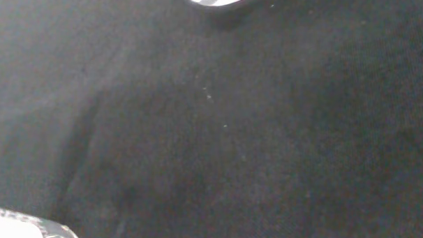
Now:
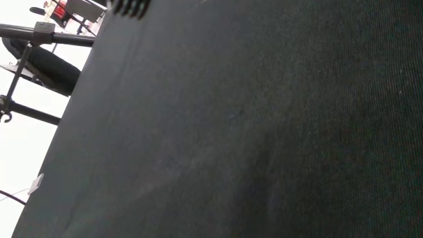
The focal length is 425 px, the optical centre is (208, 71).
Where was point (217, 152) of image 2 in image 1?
[58, 99]
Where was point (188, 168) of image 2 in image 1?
[32, 108]
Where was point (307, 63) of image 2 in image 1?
[137, 43]
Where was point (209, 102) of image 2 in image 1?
[58, 54]
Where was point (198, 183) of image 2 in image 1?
[39, 122]
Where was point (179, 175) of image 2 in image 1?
[23, 112]
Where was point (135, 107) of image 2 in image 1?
out of view
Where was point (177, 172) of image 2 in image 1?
[22, 110]
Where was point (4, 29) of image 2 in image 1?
out of view
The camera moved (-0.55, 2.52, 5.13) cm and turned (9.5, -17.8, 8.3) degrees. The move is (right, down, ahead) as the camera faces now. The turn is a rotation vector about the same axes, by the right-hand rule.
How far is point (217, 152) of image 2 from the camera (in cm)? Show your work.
Match in image 1: (58, 99)
Lens distortion: small
Without the rotation = (58, 99) rotated by (-9.5, 17.8, -8.3) degrees = (204, 179)
Parallax in y = 179 - 152 = 27 px
Pixels from centre = 179 - 71 = 108 px
Depth = (focal length * move down - pixels from centre * move ahead) / parallax = (425 * 2.52 - 108 * 5.13) / 27 = (1071 - 554.04) / 27 = 516.96 / 27 = 19.1 cm
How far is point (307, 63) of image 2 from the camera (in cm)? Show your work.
Match in image 1: (137, 43)
Lens distortion: small
Without the rotation = (137, 43) rotated by (-9.5, 17.8, -8.3) degrees = (272, 115)
Parallax in y = 115 - 63 = 52 px
Pixels from centre = 115 - 71 = 44 px
Depth = (focal length * move down - pixels from centre * move ahead) / parallax = (425 * 2.52 - 44 * 5.13) / 52 = (1071 - 225.72) / 52 = 845.28 / 52 = 16.3 cm
